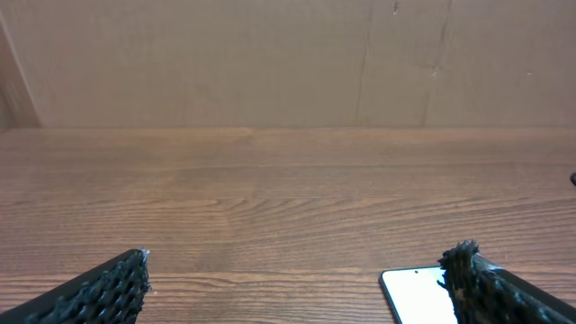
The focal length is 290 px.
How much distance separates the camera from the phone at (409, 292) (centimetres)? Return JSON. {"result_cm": 27.4}
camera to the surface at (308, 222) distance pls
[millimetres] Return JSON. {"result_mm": 365}
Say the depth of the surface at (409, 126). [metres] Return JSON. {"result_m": 0.630}
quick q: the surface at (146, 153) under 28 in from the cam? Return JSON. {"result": true}
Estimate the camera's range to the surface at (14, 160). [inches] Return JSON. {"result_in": 19.4}
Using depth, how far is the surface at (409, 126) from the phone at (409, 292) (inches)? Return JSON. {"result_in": 17.1}
